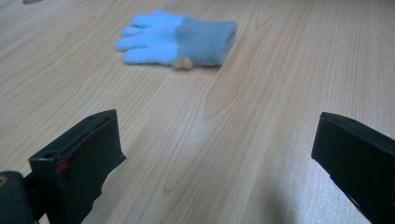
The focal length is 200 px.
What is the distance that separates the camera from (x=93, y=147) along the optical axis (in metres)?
0.071

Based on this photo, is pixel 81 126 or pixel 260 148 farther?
pixel 260 148

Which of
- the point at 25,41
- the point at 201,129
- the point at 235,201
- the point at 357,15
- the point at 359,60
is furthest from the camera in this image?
the point at 25,41

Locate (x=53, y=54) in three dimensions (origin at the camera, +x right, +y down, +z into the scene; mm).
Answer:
(-169, -68, 236)

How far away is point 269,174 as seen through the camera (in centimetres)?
12.4

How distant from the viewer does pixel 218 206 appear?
0.117 m

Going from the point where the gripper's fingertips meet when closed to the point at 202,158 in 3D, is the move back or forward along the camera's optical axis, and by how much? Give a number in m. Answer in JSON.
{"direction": "forward", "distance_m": 0.022}

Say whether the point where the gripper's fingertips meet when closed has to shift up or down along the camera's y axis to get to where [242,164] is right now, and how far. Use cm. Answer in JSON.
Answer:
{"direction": "down", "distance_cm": 2.6}

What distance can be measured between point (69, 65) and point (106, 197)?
0.163 metres

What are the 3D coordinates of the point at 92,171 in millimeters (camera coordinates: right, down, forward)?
(-37, 21, 71)

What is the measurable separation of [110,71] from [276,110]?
0.162m

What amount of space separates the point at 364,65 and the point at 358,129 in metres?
0.139

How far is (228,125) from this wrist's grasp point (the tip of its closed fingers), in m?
0.038

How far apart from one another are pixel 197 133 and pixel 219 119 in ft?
0.068

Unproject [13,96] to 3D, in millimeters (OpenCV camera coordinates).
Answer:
(-182, -15, 199)

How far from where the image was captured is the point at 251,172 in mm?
127

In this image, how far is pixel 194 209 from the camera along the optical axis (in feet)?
0.385

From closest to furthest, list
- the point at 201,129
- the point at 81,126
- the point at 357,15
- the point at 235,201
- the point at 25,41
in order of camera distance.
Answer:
the point at 81,126 → the point at 235,201 → the point at 201,129 → the point at 357,15 → the point at 25,41

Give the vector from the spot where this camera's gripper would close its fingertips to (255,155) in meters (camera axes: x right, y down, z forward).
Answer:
(0.029, 0.021, 0.020)

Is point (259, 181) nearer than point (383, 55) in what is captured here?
Yes

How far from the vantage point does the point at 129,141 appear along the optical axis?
151mm

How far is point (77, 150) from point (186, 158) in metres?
0.082

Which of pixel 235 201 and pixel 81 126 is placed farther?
pixel 235 201

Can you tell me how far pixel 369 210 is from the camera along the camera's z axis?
2.63 inches

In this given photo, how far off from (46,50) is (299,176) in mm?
295

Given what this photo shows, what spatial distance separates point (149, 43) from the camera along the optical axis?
0.209 m

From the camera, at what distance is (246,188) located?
121 millimetres
